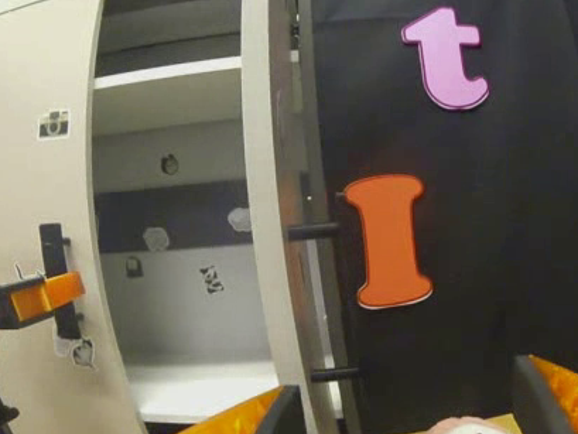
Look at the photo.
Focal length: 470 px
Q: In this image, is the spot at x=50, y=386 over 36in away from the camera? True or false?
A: False
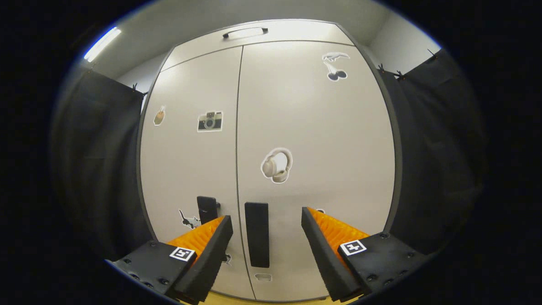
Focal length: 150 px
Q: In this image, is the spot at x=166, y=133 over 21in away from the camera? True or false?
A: False
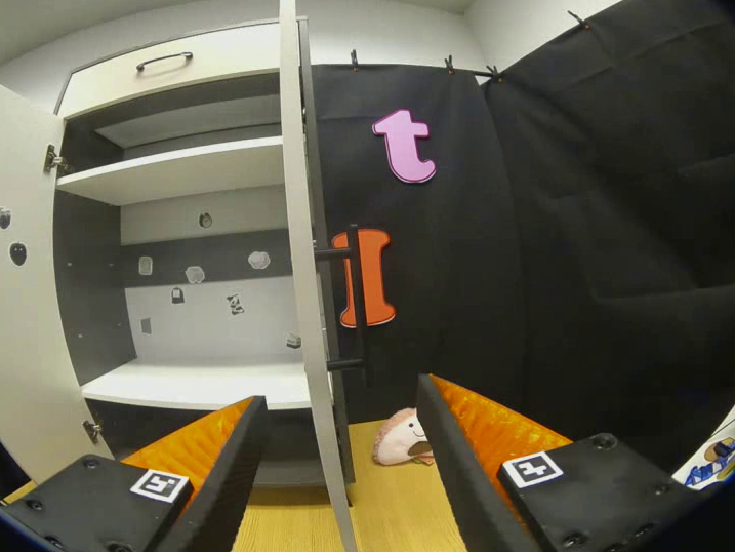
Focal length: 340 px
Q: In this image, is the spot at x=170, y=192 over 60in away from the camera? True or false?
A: False
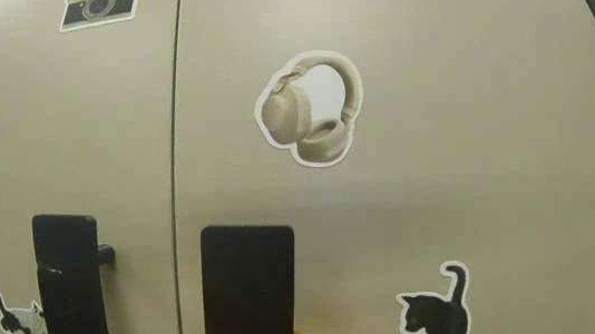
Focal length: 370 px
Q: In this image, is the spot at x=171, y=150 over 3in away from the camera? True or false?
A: True
